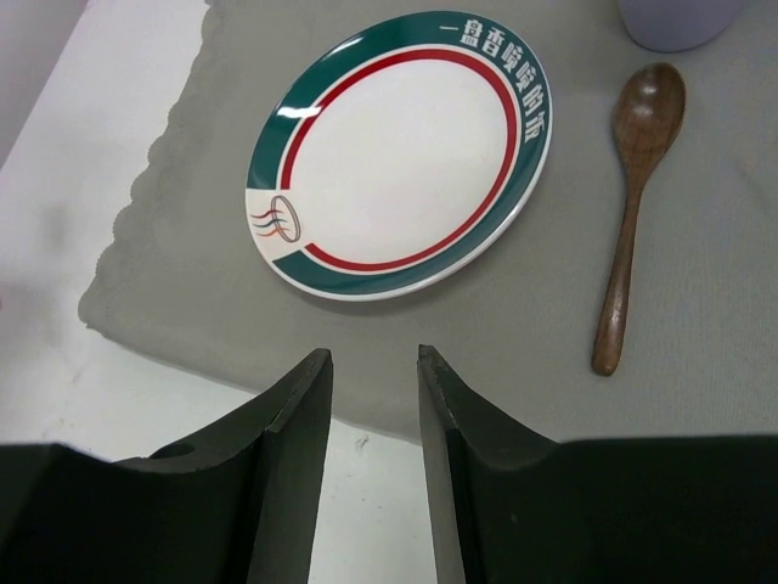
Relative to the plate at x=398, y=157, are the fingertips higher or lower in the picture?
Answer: lower
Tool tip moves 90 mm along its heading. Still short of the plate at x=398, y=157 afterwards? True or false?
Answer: true
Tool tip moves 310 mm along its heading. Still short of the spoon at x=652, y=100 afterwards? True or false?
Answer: false
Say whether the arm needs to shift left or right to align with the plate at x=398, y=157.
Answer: right
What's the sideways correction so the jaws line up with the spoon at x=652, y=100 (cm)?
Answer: 13.6 to the right
